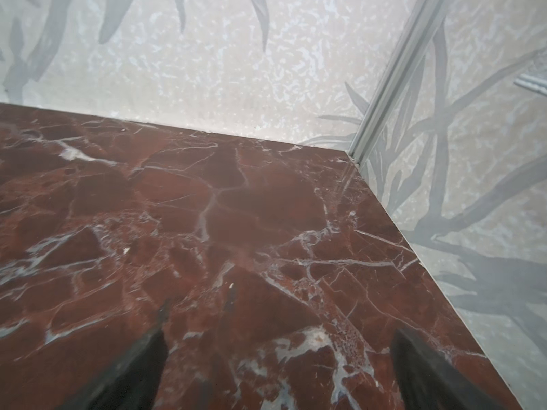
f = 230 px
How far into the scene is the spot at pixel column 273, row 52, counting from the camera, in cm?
Somewhere near 38.1 cm.
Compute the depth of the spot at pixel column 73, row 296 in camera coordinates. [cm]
Its depth is about 18.1 cm.
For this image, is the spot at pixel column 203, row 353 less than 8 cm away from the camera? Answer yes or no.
No
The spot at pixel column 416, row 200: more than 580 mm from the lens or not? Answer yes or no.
No
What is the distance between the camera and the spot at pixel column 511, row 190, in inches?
It's 10.5 in away.
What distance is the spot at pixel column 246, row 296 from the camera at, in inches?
Depth: 8.4 in.
